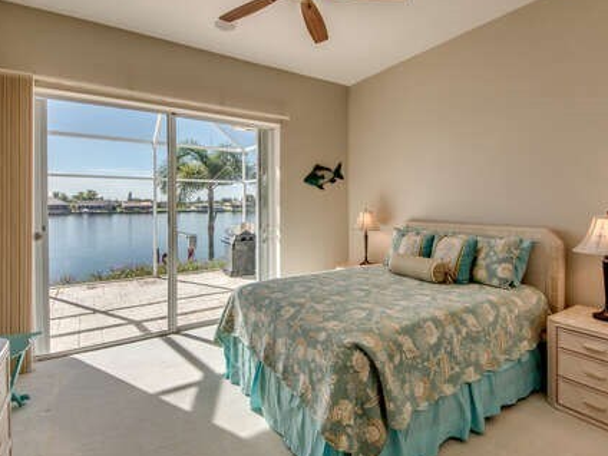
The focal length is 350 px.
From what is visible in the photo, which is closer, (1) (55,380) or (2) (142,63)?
(1) (55,380)

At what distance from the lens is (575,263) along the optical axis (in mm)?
2557

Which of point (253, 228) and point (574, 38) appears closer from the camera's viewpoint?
point (574, 38)

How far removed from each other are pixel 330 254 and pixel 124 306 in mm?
2506

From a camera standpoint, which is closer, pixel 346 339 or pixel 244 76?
pixel 346 339

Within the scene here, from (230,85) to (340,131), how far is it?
5.08ft

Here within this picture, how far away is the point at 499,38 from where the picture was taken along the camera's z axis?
2954 millimetres

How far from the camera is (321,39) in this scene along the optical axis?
2604mm

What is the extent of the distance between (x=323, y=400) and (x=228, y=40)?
10.5 ft

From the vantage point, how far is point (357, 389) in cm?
152

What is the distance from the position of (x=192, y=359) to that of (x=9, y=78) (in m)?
2.59

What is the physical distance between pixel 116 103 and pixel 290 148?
1826 millimetres

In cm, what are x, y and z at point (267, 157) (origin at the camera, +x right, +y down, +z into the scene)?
(-43, -85, 419)

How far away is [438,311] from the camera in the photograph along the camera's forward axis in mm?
1985

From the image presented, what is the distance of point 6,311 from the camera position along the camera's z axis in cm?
267

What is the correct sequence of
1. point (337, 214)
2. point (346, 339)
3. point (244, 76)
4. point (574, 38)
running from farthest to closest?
point (337, 214)
point (244, 76)
point (574, 38)
point (346, 339)

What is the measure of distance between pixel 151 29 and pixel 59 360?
2.97 m

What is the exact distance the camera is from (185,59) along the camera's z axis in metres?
3.44

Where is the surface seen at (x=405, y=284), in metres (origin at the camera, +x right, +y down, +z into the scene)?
(0.77, 0.43, 2.68)

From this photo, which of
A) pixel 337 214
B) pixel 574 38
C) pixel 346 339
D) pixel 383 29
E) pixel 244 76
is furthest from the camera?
pixel 337 214

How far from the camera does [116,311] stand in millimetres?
3934

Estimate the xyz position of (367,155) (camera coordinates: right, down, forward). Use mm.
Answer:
(792, -900, 4364)

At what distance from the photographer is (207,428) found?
2.12 meters
